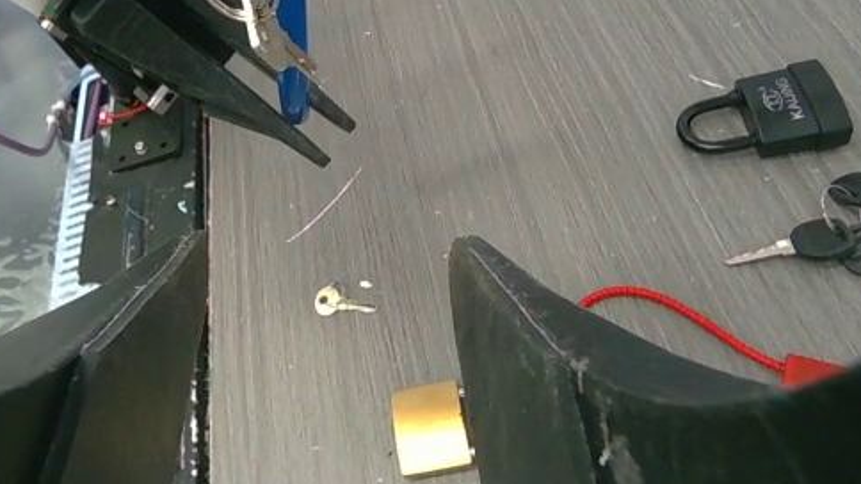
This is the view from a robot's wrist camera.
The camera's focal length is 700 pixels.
Prompt: What's the black padlock's width?
Response: ~53mm

